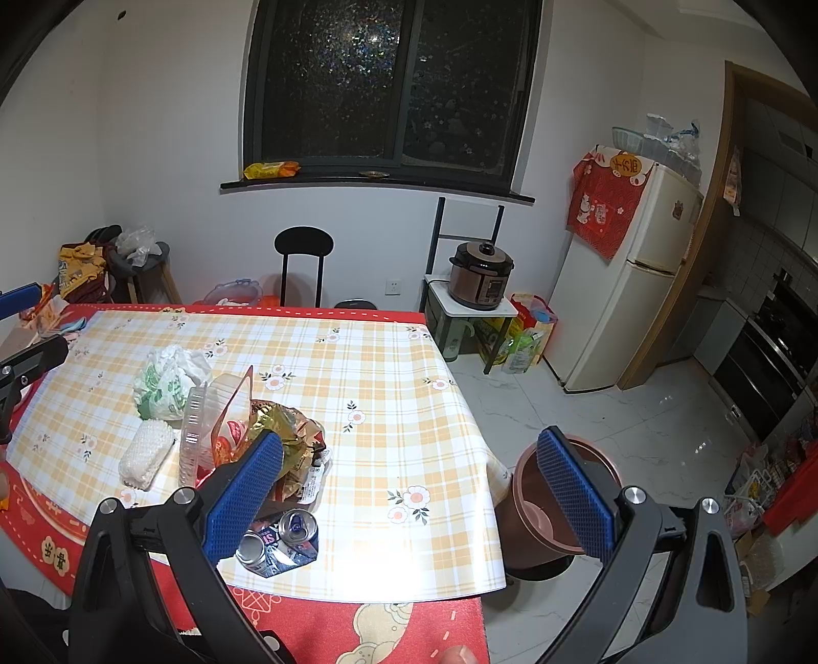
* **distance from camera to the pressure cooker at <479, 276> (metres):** 1.317
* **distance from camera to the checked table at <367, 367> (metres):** 0.629
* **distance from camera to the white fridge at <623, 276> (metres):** 1.205
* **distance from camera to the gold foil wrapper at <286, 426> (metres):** 0.339
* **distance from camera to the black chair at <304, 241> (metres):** 1.144
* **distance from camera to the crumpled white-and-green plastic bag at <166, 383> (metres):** 0.417
